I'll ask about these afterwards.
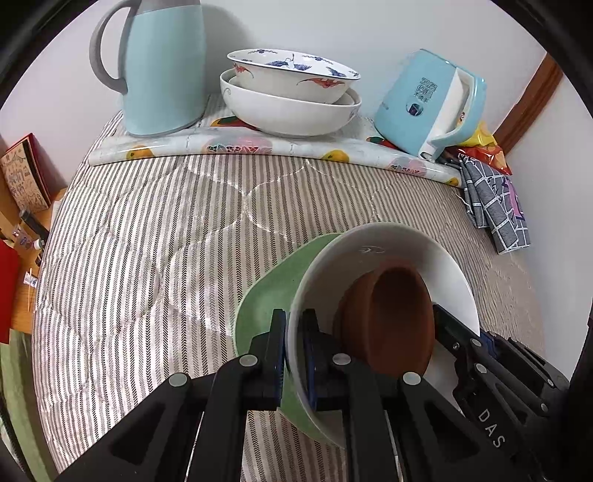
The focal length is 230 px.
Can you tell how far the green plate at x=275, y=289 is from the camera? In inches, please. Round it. 6 inches
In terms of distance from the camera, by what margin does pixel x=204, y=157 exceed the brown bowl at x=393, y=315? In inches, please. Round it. 4 inches
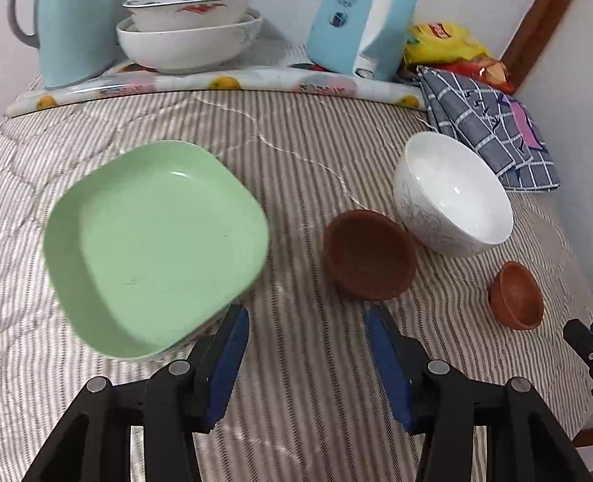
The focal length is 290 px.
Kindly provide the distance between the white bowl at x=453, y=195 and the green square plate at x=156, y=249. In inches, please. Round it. 11 inches
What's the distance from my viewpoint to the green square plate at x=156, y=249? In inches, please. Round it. 7 inches
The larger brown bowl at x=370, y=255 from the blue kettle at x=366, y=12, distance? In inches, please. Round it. 12 inches
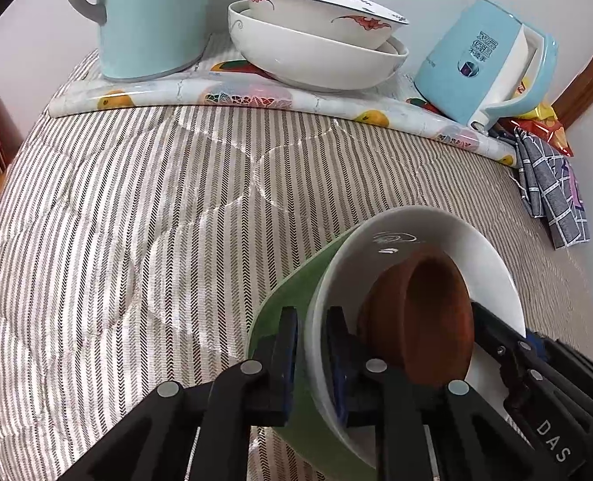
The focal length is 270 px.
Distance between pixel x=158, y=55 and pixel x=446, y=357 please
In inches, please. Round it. 13 inches
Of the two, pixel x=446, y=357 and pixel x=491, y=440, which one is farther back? pixel x=446, y=357
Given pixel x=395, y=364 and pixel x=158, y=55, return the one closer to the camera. pixel x=395, y=364
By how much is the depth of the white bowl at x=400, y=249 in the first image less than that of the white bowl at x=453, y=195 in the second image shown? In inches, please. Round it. 5 inches
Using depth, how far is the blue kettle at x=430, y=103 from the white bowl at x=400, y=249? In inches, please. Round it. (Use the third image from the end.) 12 inches
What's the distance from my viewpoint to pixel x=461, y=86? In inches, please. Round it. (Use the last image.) 10 inches
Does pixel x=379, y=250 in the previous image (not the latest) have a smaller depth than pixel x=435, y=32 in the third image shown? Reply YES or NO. YES
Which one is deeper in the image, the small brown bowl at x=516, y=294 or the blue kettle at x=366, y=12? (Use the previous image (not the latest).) the blue kettle
